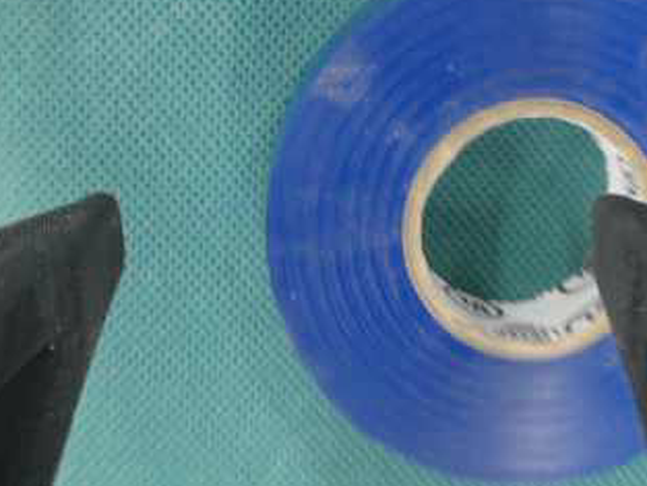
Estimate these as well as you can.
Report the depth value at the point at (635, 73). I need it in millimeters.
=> About 177 millimeters
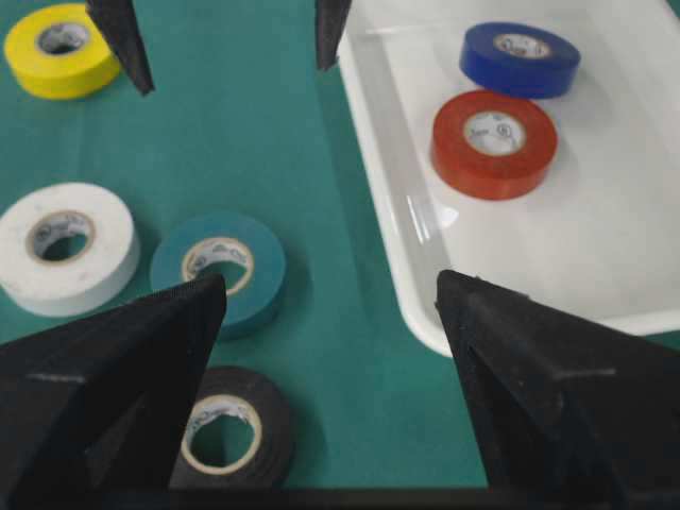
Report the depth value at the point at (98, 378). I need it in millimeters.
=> About 96 millimeters
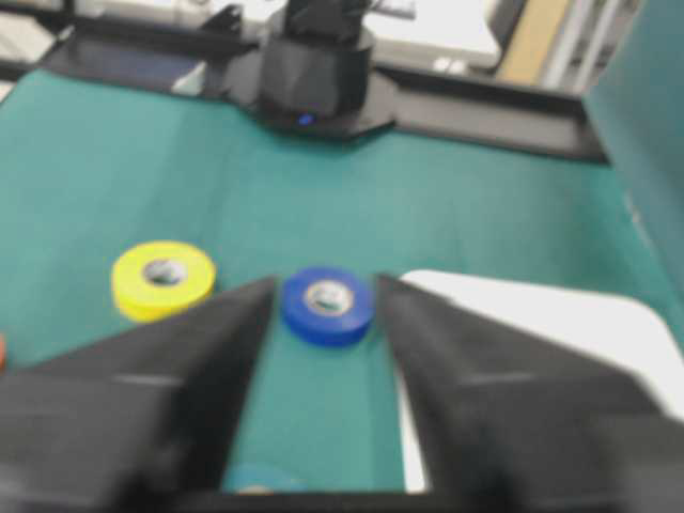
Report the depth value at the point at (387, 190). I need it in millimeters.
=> About 697 millimeters
